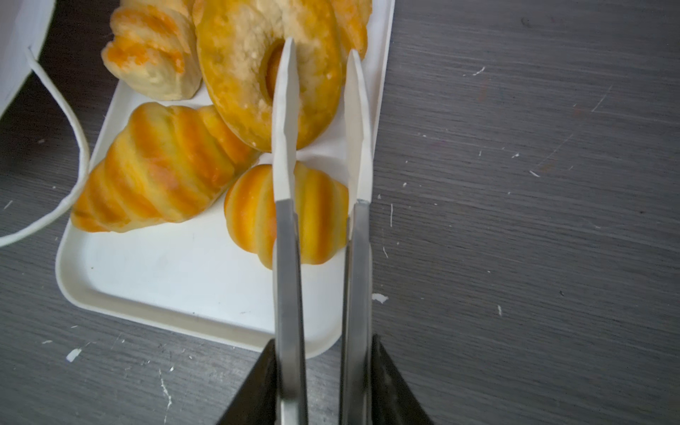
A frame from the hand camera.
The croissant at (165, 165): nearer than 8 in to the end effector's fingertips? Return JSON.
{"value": true}
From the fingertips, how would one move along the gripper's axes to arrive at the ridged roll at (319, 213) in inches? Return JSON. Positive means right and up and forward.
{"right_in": 0.0, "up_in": 1.0, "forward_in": 2.5}
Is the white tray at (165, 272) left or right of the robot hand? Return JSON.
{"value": "left"}
